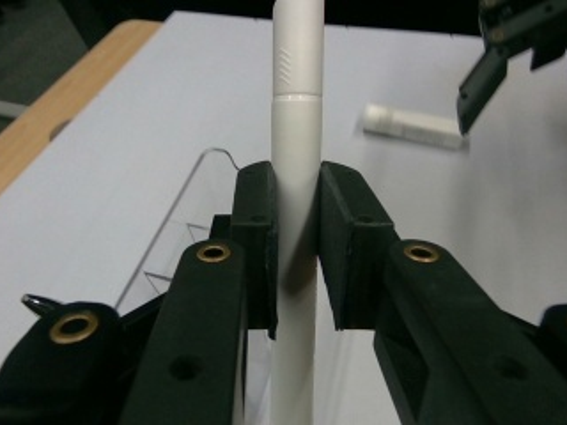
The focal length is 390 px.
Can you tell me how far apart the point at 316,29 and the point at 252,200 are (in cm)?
4.4

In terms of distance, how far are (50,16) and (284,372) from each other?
2637 mm

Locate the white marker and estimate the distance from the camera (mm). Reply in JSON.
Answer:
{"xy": [296, 131], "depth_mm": 91}

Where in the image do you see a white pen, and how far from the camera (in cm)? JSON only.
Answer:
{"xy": [296, 169], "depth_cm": 9.3}

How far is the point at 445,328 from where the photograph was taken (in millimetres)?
56

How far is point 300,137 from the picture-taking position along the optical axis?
0.091 metres

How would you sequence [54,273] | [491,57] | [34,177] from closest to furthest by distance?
[491,57], [54,273], [34,177]

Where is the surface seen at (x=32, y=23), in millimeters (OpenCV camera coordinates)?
(-1386, -1043, 2058)

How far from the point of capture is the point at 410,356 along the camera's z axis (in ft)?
0.235

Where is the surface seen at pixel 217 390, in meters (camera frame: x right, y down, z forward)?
(-0.008, 0.022, 0.046)

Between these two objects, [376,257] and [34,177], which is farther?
[34,177]

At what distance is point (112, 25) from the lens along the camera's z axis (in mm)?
1298

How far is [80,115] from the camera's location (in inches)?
16.75

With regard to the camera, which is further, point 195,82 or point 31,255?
point 195,82

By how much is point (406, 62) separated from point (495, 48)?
0.849 ft

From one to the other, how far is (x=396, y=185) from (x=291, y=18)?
268mm

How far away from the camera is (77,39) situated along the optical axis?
1.906 meters

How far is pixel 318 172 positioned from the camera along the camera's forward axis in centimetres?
9.6

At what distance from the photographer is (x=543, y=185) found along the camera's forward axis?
0.331m
